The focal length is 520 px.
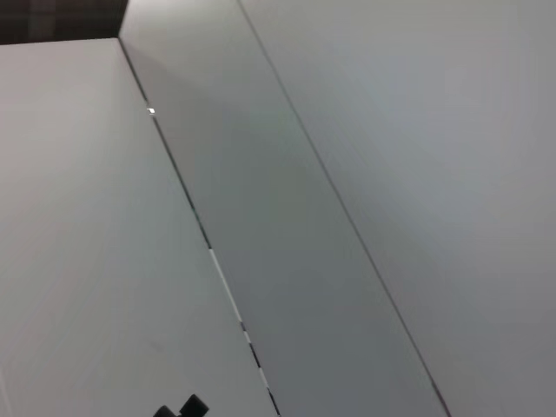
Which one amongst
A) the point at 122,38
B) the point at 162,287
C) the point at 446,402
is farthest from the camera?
the point at 122,38

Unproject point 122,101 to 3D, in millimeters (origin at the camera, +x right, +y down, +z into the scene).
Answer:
(-344, -232, 1132)

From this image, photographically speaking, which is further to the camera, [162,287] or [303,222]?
[162,287]

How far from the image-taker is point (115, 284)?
3.112 ft

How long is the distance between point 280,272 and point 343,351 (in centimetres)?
17.0

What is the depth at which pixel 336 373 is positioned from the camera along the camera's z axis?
2.610ft

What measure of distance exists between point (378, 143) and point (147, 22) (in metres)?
0.679

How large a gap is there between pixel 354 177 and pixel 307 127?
11.0cm

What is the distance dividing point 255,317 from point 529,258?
0.560m

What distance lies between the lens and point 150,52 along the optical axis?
3.621 feet

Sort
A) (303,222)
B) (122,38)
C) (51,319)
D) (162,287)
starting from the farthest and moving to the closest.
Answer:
1. (122,38)
2. (162,287)
3. (51,319)
4. (303,222)

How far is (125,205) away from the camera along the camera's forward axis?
1.024 m

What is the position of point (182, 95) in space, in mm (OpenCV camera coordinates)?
(-196, -223, 1027)

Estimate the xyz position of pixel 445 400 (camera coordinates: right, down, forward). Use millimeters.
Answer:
(191, 226, 628)

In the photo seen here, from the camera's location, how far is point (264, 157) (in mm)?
843

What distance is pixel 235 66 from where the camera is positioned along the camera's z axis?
85.8 cm

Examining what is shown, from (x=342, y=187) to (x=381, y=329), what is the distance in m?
0.195

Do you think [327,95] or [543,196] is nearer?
[543,196]

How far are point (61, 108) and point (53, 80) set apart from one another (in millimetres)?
70

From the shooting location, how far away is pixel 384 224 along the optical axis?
2.146 ft

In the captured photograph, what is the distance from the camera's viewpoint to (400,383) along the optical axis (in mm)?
686

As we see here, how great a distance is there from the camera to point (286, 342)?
89.5cm
